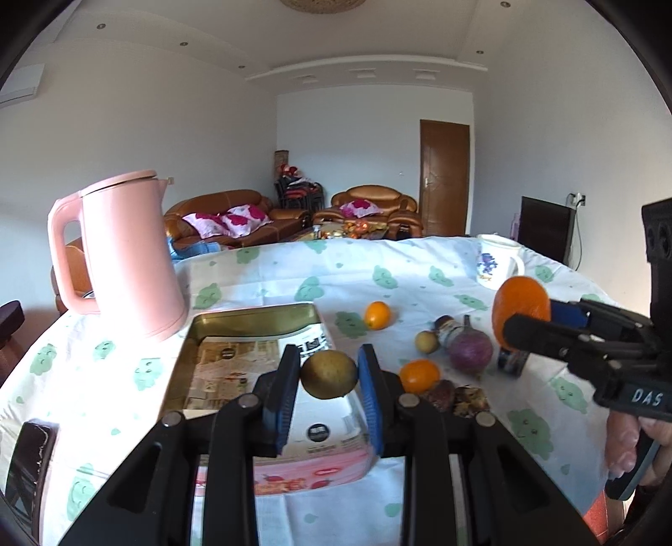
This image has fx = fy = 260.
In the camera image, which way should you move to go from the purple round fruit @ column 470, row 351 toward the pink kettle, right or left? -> left
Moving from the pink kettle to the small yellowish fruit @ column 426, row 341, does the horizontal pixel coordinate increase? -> yes
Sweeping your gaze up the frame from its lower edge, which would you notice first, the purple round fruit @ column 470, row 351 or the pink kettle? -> the purple round fruit
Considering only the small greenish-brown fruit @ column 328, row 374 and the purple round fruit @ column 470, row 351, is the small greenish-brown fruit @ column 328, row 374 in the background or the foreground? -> the foreground
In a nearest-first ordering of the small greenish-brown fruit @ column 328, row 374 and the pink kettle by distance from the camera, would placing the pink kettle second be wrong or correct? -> correct
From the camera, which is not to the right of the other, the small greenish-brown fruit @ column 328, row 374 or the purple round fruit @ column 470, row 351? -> the small greenish-brown fruit
